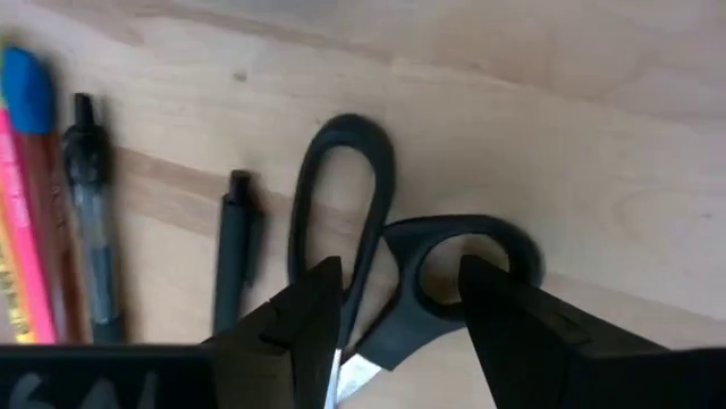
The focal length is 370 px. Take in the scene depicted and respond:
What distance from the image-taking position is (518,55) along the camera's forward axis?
9.1cm

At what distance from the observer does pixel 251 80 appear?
105 mm

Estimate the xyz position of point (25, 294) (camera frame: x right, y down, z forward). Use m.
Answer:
(-0.128, 0.034, 0.139)

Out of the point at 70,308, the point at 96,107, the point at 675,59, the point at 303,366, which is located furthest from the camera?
the point at 70,308

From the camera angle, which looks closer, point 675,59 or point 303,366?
point 303,366

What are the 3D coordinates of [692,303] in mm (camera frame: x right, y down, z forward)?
(96, 29, 108)

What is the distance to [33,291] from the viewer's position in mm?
137

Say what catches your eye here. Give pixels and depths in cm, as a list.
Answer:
- black-handled scissors [386, 245]: 11.1 cm

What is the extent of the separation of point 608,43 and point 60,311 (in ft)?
0.656

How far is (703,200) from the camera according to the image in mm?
97

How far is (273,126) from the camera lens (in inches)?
4.29

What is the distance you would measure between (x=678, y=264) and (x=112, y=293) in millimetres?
188

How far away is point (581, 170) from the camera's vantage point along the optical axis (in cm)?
10.0

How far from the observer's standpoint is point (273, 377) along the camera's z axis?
5.2 cm

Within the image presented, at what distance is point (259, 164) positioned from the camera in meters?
0.114

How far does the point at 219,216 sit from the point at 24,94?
0.222 ft

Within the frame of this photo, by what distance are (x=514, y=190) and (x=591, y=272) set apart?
36 millimetres

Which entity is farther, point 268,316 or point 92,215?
point 92,215
